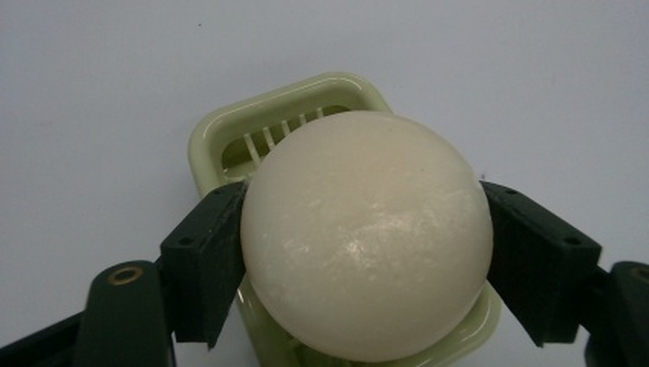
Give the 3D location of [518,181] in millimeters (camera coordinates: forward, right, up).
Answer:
(167, 98, 1)

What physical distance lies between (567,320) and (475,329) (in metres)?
0.044

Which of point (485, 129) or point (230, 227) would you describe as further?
point (485, 129)

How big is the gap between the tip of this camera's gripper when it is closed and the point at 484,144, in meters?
0.100

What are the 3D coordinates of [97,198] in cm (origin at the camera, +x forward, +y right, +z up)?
(15.4, -10.6, -0.7)

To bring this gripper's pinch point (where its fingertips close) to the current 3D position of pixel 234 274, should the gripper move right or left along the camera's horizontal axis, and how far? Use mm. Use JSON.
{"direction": "left", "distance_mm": 32}

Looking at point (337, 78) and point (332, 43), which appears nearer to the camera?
point (337, 78)

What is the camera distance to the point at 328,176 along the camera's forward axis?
7.7 centimetres

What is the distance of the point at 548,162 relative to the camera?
0.564 ft

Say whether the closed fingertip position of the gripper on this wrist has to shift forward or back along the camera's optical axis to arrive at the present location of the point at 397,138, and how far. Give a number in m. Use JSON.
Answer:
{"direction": "back", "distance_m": 0.031}

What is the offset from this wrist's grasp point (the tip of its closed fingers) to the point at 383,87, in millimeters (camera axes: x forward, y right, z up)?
(73, 23, 61)

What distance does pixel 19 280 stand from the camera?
0.139 meters

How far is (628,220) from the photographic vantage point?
16.1 centimetres

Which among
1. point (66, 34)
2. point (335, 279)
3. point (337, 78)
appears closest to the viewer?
point (335, 279)

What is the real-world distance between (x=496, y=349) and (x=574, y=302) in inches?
3.23

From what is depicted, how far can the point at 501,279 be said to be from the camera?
8.5 cm

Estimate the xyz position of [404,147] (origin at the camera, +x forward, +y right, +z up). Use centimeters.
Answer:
(8.1, 1.9, 0.9)

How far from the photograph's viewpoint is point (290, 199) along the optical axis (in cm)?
7.6

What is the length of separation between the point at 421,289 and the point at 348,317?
16mm

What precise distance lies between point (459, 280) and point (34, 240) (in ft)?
0.570

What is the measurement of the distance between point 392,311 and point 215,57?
0.176 meters

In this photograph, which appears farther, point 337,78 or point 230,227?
point 337,78

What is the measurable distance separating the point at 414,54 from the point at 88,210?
0.191 meters

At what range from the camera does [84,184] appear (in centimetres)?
15.7

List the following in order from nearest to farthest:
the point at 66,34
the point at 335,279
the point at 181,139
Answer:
the point at 335,279 < the point at 181,139 < the point at 66,34

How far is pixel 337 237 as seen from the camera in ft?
0.233

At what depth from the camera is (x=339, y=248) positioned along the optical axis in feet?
0.230
